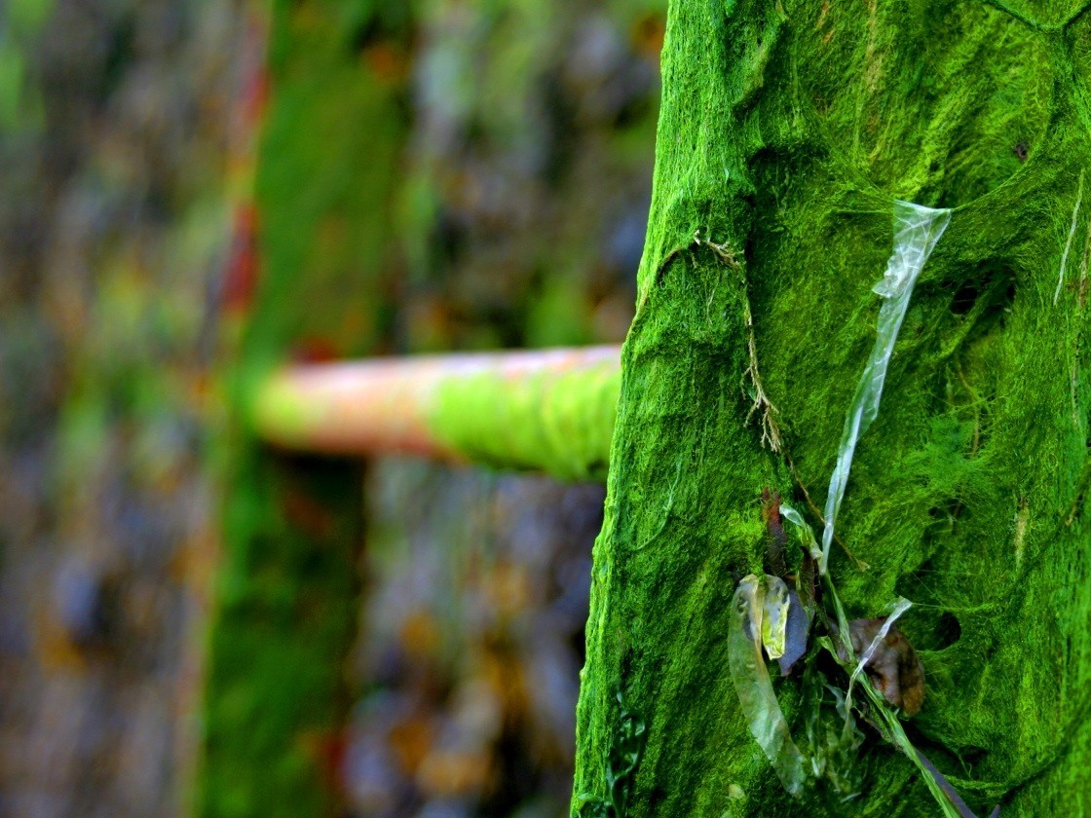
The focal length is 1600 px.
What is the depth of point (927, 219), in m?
0.25
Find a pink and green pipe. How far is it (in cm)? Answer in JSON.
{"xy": [453, 407], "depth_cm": 37.3}
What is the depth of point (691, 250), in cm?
25.5
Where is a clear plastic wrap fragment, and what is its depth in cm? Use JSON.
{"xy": [893, 312], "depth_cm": 25.5}
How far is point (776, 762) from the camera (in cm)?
25.5
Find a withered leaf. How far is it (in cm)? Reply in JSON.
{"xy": [890, 664], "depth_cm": 25.5}
